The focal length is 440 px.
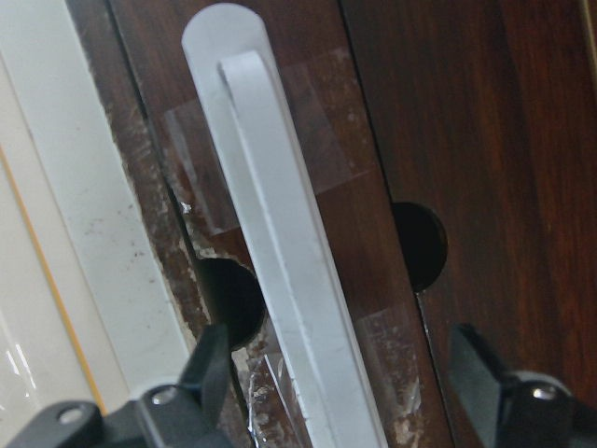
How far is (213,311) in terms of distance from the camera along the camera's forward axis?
0.556ft

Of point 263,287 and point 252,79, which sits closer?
point 252,79

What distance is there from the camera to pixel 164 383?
0.17m

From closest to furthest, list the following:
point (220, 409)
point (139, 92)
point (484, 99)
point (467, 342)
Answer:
point (220, 409)
point (467, 342)
point (139, 92)
point (484, 99)

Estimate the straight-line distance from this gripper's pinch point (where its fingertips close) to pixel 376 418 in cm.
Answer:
3.9

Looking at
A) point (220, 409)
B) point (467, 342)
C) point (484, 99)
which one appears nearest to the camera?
point (220, 409)

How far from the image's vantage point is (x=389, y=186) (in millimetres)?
175

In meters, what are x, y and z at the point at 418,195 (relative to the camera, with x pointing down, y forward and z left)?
(-0.011, 0.177, -0.046)

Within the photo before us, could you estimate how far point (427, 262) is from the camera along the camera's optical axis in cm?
18.1

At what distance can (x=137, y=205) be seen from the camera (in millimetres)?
163

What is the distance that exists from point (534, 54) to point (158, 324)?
0.610 ft

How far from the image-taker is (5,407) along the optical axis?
168 mm

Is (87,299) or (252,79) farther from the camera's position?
(87,299)

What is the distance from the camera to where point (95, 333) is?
169 mm

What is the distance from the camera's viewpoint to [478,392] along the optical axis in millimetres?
108

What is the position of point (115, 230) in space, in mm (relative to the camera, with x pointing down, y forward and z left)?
(3, 165, 72)

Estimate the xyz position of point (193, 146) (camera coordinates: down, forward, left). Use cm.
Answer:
(-2.8, 16.1, 4.1)

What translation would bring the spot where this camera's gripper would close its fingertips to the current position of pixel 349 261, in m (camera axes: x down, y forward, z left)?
(-0.023, 0.016, -0.006)

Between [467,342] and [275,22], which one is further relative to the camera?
[275,22]

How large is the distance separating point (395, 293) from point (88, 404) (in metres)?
0.12

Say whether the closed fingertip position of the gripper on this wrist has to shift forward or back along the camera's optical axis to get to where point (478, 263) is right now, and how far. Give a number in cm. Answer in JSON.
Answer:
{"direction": "forward", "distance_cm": 2.6}

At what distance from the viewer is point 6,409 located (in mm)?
168

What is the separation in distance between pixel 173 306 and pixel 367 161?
9.5 centimetres

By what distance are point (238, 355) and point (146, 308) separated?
0.07 metres

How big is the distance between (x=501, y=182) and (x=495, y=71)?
0.148ft

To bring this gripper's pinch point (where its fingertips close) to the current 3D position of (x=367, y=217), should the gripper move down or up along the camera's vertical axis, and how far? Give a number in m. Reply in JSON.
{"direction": "up", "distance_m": 0.041}
